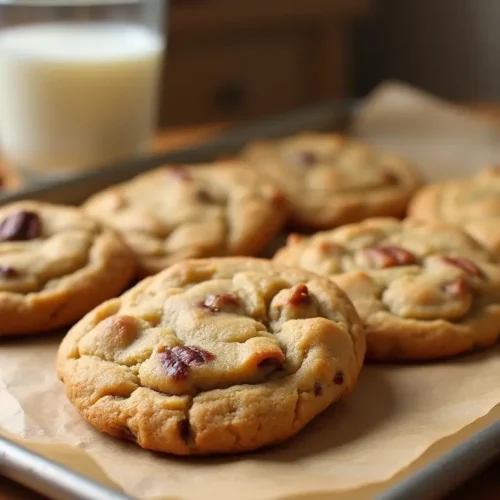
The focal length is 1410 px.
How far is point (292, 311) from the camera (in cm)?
40.1
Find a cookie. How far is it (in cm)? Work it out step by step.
Position in the image: (213, 356)
Opposite edges: (60, 377), (363, 335)
Span in the image = √((363 - 60)² + (377 - 335)²) = 306 px
True span ≈ 8.4 cm
Depth = focal length · true span / span in the image = 1410 · 8.4 / 306 = 38.7 cm
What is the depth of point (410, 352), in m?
0.42
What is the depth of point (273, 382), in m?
0.38
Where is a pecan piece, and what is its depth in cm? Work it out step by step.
Position in the image: (184, 360)
Opposite edges: (163, 365), (213, 354)
Span in the image = √((213 - 163)² + (365 - 354)²) = 51 px
True span ≈ 1.4 cm
Depth = focal length · true span / span in the image = 1410 · 1.4 / 51 = 38.7 cm
